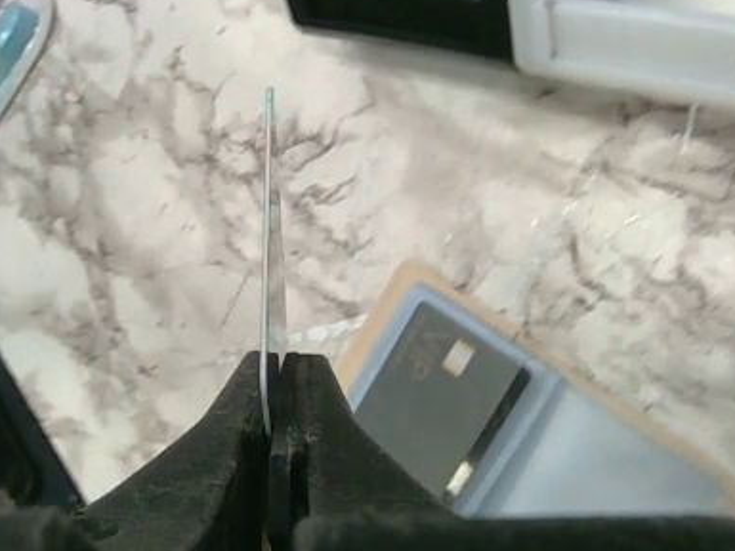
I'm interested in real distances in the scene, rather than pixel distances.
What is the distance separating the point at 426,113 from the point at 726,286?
0.143 metres

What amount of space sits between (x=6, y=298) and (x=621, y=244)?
394 millimetres

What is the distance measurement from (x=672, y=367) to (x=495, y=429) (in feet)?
0.202

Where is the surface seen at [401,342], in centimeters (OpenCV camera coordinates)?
(1.3, 2.5, 31.8)

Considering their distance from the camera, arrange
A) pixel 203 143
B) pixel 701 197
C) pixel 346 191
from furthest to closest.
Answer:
pixel 203 143
pixel 346 191
pixel 701 197

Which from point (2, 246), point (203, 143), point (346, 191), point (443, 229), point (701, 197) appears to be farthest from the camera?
point (2, 246)

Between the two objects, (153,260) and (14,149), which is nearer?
(153,260)

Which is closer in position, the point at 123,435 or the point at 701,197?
the point at 701,197

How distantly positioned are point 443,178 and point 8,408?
30.8 centimetres

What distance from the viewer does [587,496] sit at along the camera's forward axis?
0.267 meters

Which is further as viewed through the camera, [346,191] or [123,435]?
[123,435]

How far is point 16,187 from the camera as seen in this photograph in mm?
545

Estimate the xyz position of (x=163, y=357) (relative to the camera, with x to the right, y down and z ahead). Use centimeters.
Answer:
(-10.4, 4.2, 41.5)

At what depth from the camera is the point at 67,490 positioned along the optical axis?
17.11 inches

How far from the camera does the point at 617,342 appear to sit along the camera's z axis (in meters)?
0.280

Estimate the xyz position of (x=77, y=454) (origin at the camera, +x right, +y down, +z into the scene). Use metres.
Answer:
(-0.156, 0.097, 0.437)

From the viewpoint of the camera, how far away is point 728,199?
0.270 m

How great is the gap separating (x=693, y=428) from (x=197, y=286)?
24.3 centimetres

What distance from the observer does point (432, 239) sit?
335mm

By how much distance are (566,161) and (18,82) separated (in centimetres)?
43.0

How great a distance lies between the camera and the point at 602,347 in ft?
0.930

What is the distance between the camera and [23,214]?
53.0cm

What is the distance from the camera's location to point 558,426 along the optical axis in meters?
0.278
